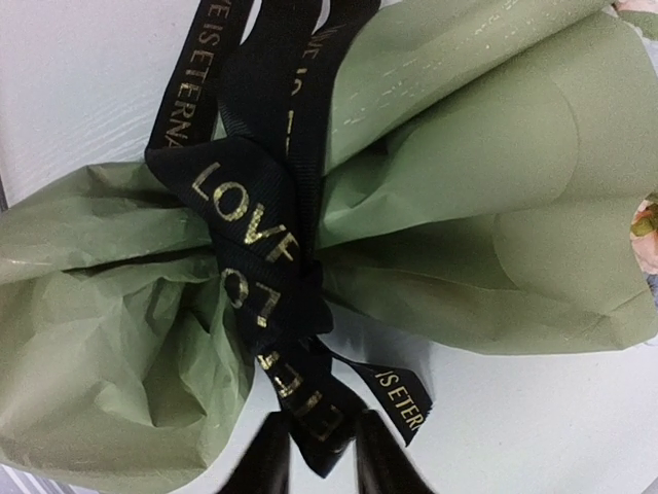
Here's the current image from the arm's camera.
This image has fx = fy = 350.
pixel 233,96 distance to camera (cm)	9.6
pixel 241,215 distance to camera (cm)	8.2
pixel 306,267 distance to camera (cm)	9.0
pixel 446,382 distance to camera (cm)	18.2
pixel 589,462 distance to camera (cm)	23.1
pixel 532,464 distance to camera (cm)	21.1
